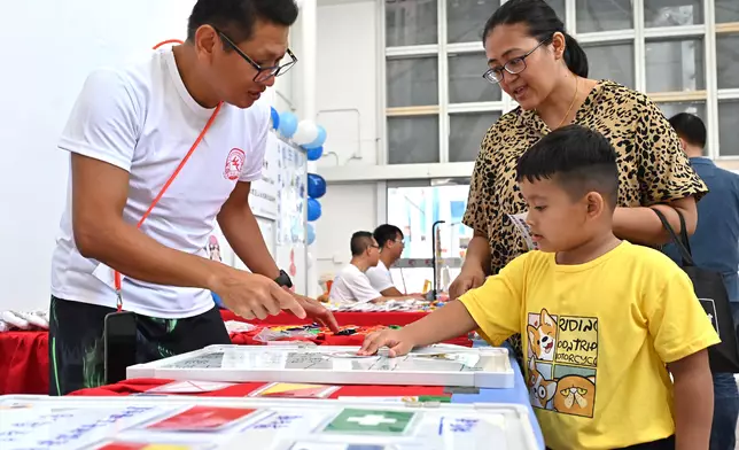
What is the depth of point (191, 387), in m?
0.75
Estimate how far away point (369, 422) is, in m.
0.53
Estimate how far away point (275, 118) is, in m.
5.07
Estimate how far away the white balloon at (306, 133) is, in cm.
575.0
